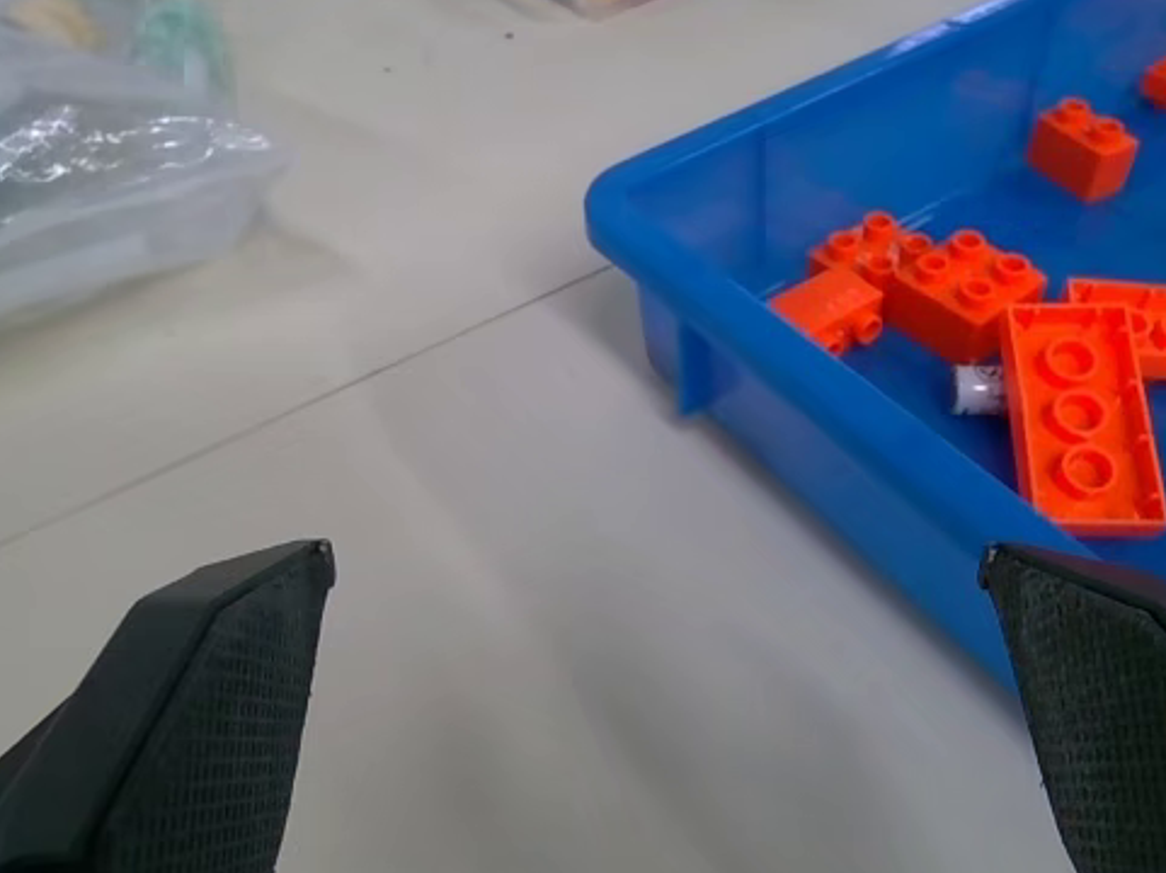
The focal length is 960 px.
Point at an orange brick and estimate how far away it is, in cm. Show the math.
Location: (1087, 151)
Edge pixels: (1036, 124), (1129, 176)
Span in the image = √((1129 - 1036)² + (176 - 124)²) = 107 px
Actual span ≈ 3.3 cm
Depth = focal length × actual span / span in the image = 960 × 3.3 / 107 = 29.6 cm
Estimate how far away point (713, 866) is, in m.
0.18
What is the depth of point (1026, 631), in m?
0.09
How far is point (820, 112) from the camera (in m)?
0.25
